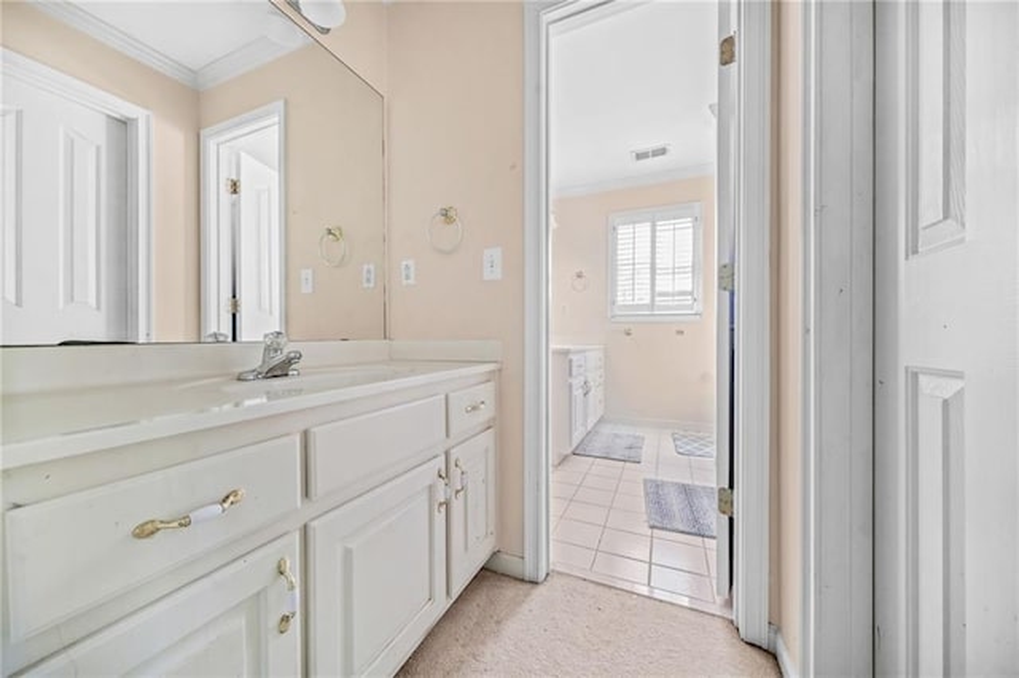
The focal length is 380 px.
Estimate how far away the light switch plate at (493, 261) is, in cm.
147.4
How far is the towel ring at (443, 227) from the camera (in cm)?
155.7
